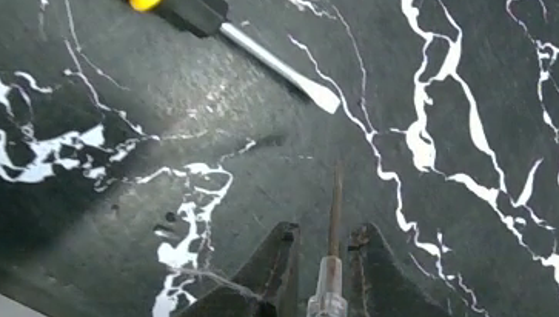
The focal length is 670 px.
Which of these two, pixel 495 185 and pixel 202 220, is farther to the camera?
pixel 495 185

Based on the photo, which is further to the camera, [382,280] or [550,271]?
[550,271]

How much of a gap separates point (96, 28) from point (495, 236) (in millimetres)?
181

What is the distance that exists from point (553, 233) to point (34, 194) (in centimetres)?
22.1

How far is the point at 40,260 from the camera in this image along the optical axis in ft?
0.652

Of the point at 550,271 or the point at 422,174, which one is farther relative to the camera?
the point at 550,271

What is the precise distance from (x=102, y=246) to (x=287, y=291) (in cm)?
10.6

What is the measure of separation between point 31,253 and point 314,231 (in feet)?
0.301

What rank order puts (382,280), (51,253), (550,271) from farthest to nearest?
(550,271)
(51,253)
(382,280)

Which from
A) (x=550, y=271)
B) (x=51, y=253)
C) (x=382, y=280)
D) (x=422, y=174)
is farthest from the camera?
(x=550, y=271)

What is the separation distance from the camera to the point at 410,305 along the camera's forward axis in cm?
9.4

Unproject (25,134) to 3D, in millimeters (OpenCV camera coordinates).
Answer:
(-68, -6, 190)

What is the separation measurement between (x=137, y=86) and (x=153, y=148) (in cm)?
1.9

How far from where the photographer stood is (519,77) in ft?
0.877

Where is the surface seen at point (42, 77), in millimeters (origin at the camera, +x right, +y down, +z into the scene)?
(-63, -22, 189)

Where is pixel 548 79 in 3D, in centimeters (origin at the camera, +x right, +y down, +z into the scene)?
(11.6, -3.4, 27.5)

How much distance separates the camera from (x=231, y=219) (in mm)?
223

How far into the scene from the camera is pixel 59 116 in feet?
0.632

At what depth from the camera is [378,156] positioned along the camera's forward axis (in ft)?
0.798

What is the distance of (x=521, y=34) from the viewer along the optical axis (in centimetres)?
26.2

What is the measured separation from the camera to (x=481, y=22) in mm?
252

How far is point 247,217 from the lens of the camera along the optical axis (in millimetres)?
225

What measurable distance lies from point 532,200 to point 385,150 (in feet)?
0.282
